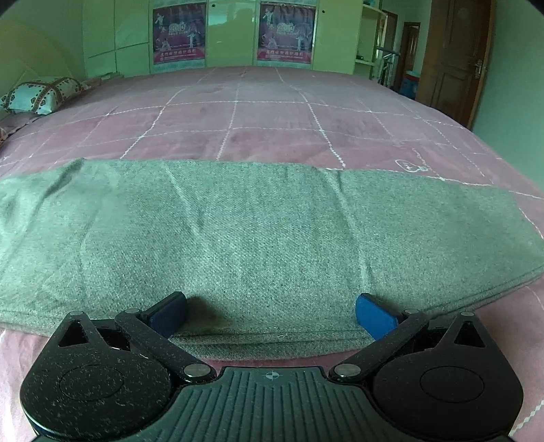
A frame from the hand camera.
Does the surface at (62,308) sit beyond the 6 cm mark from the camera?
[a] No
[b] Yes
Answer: b
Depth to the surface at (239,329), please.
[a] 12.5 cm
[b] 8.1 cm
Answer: a
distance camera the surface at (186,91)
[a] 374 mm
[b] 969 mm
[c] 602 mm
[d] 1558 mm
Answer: c
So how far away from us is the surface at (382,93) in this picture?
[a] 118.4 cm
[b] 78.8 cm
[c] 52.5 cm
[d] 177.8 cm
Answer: b
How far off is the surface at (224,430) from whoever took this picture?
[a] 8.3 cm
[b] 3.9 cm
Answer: b
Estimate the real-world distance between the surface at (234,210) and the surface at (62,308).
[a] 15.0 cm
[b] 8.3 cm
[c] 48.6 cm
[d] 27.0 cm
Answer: a
